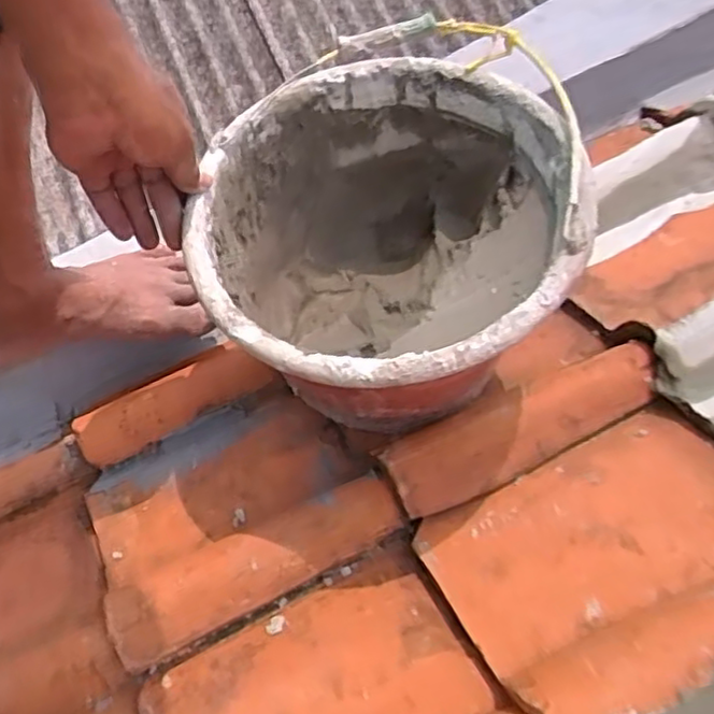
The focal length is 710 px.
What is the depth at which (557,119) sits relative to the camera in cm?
51.5

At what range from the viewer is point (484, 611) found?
52.4 centimetres

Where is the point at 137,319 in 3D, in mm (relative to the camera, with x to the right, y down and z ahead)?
(-206, -35, 638)

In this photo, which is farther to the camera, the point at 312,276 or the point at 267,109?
the point at 312,276

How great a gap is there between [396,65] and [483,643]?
1.377ft

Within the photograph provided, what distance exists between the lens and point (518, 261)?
523 mm

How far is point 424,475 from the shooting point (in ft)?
1.844

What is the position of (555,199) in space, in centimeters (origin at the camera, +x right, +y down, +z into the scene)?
(13.4, -11.3, 52.0)

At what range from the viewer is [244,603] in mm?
530

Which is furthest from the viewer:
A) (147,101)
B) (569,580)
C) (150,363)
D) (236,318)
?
(150,363)

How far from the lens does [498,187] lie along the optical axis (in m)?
0.576

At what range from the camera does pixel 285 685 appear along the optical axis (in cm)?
52.2

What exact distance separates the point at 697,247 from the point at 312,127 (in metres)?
0.360

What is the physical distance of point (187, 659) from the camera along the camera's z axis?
53.8cm

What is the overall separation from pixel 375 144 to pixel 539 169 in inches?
5.88

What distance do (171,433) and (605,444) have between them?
36.0 centimetres

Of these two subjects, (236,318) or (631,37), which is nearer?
(236,318)

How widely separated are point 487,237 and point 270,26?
50.13 inches

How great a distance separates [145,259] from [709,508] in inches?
19.61

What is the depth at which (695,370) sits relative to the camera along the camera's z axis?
0.593 m

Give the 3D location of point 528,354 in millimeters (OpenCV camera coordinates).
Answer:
(143, -7, 664)

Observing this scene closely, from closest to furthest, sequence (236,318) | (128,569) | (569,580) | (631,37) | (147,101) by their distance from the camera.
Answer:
1. (147,101)
2. (236,318)
3. (569,580)
4. (128,569)
5. (631,37)

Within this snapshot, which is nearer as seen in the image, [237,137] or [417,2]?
[237,137]
